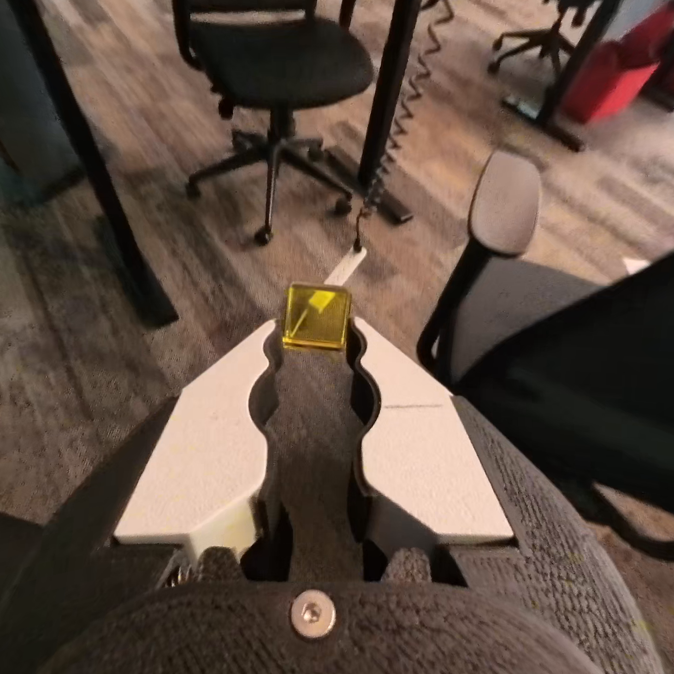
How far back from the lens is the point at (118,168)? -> It's roughly 1566 mm from the lens.
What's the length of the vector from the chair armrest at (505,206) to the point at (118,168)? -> I get 1631 mm.
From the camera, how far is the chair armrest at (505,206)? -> Estimated at 561 mm.
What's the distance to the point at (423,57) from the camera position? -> The camera is 2599 mm from the point at (423,57).
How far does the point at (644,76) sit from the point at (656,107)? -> Estimated: 450 mm.
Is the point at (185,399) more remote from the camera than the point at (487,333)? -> no
